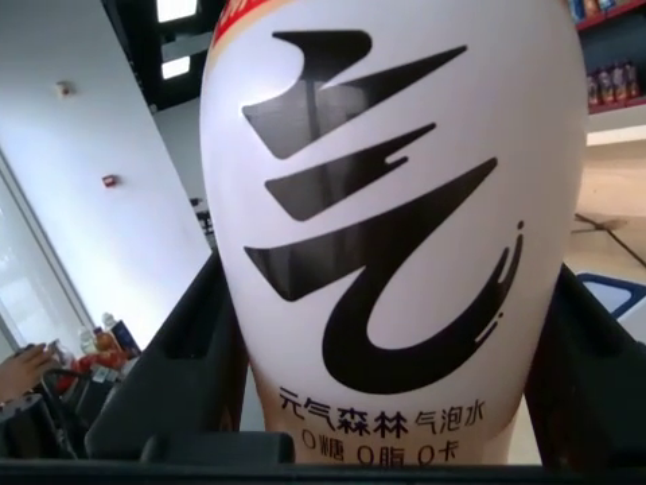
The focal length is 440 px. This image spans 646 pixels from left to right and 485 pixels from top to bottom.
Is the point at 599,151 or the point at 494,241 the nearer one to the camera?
the point at 494,241

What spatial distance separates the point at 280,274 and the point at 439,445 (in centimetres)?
4.4

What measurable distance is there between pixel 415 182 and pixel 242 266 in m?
0.033

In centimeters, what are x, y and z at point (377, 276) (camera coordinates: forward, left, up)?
(6.7, -0.8, -0.5)

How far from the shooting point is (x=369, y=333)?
71 mm

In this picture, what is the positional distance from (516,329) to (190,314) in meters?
0.063

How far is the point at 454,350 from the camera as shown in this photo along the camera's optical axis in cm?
7.2

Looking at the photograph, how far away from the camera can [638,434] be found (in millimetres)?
63

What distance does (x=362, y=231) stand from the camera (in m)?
0.064

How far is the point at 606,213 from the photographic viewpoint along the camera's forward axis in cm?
71.8

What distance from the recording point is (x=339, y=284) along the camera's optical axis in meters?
0.068

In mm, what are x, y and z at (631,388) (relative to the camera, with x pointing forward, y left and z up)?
(71, -51, -24)

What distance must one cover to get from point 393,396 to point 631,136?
26.46 inches

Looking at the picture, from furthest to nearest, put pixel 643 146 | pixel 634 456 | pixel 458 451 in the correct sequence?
pixel 643 146
pixel 458 451
pixel 634 456

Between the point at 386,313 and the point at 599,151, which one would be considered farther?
the point at 599,151

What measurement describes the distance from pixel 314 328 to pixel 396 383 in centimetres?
1.7

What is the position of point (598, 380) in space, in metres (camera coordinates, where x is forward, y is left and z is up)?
(0.073, -0.047, -0.024)

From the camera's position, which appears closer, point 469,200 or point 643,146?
point 469,200

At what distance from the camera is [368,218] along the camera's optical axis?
64 mm

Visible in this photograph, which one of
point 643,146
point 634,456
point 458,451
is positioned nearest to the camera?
point 634,456

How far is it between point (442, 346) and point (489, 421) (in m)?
0.025

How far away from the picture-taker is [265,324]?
79 millimetres

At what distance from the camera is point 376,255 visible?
2.58 inches
